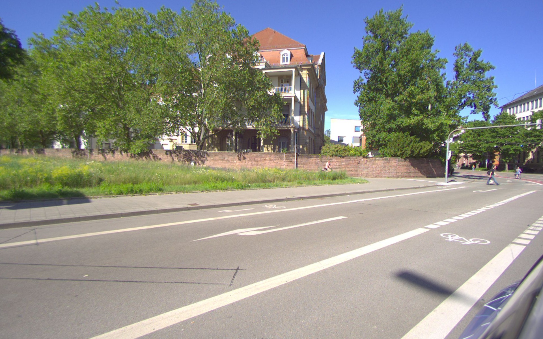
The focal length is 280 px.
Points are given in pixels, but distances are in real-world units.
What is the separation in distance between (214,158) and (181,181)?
1803 cm

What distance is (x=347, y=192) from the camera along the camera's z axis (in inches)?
595

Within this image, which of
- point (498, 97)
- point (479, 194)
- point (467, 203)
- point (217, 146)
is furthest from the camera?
point (217, 146)

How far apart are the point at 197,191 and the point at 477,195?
47.9 feet

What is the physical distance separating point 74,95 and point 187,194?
3415 cm

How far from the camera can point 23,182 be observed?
10.2 m

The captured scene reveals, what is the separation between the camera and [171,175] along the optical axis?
14.8 m

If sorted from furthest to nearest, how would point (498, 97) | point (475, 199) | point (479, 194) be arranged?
point (498, 97) > point (479, 194) > point (475, 199)

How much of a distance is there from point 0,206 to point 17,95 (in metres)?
40.0

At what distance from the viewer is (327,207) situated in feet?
33.5

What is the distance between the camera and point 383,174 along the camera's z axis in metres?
31.2

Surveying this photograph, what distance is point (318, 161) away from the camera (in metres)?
30.0

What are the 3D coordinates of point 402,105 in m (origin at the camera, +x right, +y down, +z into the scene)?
(16.23, -7.02, 33.83)

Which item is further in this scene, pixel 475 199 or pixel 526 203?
pixel 475 199

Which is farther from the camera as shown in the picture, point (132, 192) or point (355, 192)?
point (355, 192)

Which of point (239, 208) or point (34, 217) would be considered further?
point (239, 208)

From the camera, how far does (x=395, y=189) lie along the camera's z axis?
1865 centimetres

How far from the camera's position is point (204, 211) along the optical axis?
896cm

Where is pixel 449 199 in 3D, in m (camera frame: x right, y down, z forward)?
(8.68, 1.51, 13.40)

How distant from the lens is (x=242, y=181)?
48.2ft

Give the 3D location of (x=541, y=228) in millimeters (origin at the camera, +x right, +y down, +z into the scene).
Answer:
(6789, 1496, 6971)

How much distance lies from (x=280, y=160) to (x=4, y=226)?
25.0 meters

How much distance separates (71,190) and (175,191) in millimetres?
3648
